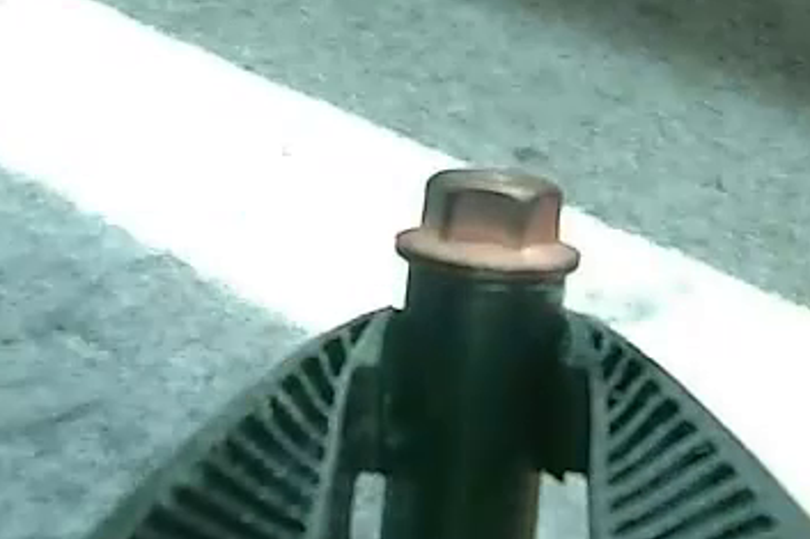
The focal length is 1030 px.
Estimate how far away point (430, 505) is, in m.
0.111
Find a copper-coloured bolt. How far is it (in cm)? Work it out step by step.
Position in the image: (489, 219)
Edge pixels: (487, 170), (487, 274)
Apparent span = 274 - 170 = 104 px
Actual span ≈ 1.1 cm
Depth = focal length × actual span / apparent span = 1030 × 1.1 / 104 = 10.9 cm
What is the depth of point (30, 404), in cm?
23.6
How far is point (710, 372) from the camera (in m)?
0.276
